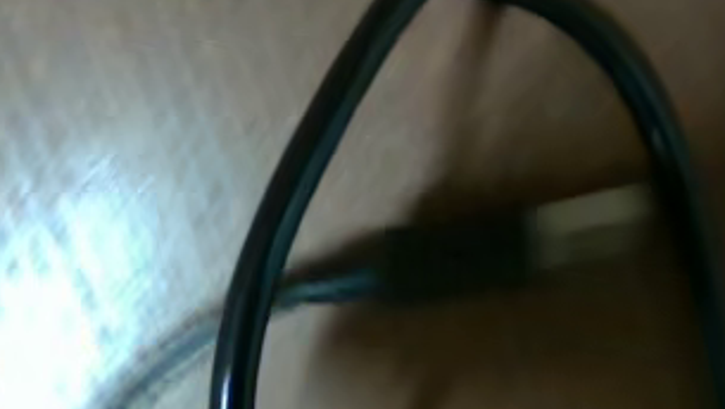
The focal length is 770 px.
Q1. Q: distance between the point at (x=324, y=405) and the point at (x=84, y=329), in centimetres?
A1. It's about 4.1 centimetres.

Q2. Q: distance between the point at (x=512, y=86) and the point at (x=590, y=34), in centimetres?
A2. It's about 1.2 centimetres.

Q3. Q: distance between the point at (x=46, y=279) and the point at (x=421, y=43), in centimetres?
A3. It's about 6.9 centimetres.

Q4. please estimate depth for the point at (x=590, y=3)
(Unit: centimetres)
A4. Maybe 11.1 centimetres.

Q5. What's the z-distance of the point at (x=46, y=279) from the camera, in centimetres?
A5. About 11.9 centimetres.

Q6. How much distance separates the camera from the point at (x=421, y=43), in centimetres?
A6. It's 11.3 centimetres away.

